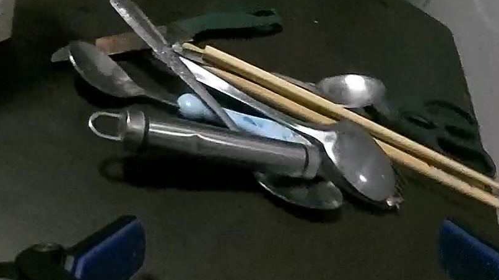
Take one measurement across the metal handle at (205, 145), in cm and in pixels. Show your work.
True size: about 12.2 cm
Opposite edges: (89, 119), (318, 171)
Apparent size = sqrt((318 - 89)^2 + (171 - 119)^2) = 235 px
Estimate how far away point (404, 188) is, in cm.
28.6
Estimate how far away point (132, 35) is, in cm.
26.9
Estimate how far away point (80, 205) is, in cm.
18.0
